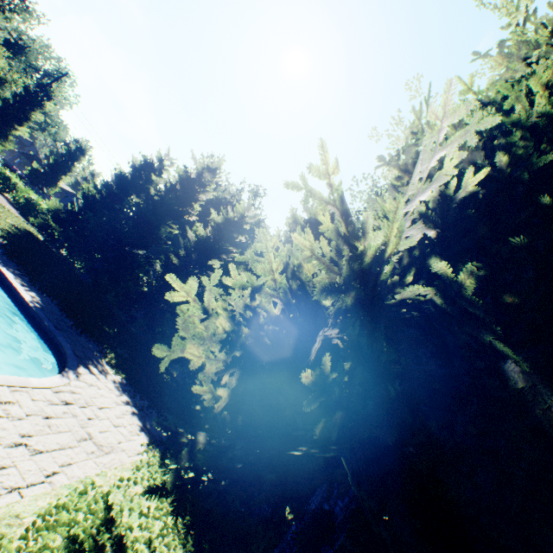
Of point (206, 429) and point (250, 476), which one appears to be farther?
point (206, 429)

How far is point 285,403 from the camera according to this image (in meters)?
5.14

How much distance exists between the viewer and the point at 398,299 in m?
3.81

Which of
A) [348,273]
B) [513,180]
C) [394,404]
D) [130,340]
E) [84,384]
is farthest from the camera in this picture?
[130,340]

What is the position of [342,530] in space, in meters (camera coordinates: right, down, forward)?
(1.31, 5.06, 5.50)

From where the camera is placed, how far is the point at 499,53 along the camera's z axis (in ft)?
31.1

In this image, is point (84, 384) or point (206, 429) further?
point (206, 429)

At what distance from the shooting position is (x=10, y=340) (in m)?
8.97

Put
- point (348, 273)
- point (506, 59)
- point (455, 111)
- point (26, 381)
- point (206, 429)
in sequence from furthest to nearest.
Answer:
point (206, 429), point (506, 59), point (26, 381), point (455, 111), point (348, 273)

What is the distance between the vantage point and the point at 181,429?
4449mm

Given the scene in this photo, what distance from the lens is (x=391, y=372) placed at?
163 inches

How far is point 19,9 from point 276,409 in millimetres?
85105

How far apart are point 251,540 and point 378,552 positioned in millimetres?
4253

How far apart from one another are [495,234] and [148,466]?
8.74m

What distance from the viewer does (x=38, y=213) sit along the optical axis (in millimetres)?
25203

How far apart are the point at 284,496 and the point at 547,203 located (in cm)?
669

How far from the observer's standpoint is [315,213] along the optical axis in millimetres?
5922

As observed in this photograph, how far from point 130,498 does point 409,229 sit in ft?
25.1

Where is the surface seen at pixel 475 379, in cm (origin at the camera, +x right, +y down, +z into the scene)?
(232, 120, 322)

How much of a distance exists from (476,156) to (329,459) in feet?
22.4

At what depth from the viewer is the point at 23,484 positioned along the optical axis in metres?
4.01

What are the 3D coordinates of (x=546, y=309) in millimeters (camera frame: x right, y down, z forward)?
(3510, 432, 3594)
